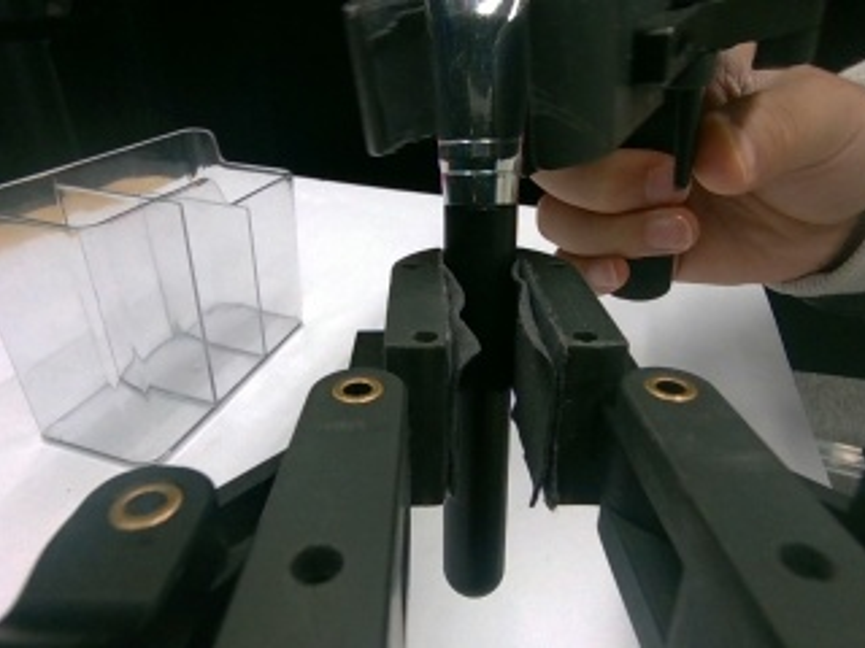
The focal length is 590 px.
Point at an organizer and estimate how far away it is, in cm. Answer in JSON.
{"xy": [133, 249], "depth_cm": 19.9}
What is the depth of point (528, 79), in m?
0.095
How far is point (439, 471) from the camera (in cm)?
8.2
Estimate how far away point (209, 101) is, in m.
1.111
